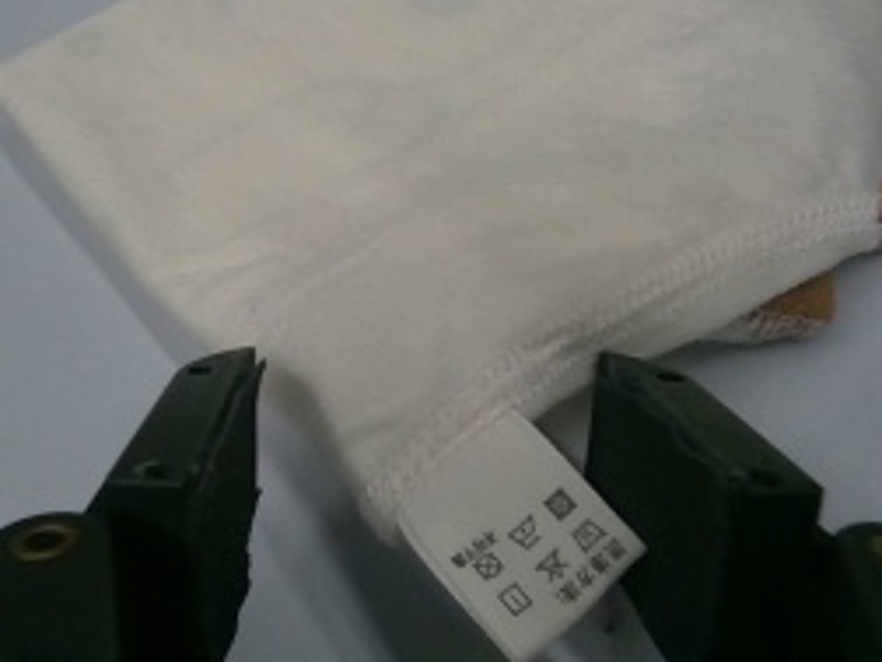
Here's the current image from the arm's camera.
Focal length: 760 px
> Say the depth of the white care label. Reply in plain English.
Maybe 7.3 cm.
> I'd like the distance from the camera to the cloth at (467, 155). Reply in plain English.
12.9 cm or so.
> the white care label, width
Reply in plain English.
About 1.9 cm, judging by the image.
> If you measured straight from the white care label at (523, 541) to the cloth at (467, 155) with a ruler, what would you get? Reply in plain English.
About 7.6 cm.
